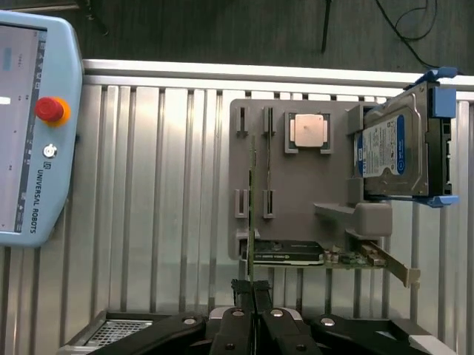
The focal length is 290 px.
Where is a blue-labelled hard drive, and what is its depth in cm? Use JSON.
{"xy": [392, 149], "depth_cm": 29.8}
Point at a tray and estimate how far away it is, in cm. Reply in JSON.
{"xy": [297, 200], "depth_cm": 39.2}
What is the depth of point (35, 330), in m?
0.383
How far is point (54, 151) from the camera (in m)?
0.360
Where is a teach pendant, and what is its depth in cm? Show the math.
Position in the image: (29, 126)
Edge pixels: (41, 15), (41, 245)
Size in the image = 245 - 15 = 230 px
True size ~ 29.1 cm
Distance = focal length * true size / size in the image = 290 * 29.1 / 230 = 36.7 cm
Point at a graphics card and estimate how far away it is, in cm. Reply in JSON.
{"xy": [290, 254], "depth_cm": 31.7}
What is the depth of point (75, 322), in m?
0.385
